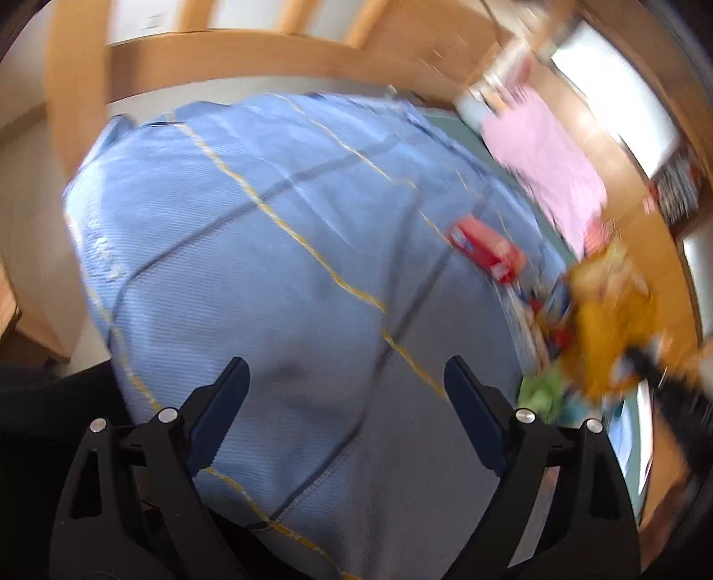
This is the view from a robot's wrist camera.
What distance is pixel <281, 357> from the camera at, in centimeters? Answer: 15.5 cm.
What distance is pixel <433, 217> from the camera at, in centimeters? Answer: 29.7 cm.
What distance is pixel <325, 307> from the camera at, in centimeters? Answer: 18.4 cm.
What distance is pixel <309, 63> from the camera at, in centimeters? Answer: 30.2 cm.
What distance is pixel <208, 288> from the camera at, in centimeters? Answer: 15.5 cm.
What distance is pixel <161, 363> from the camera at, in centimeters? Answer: 12.5 cm.
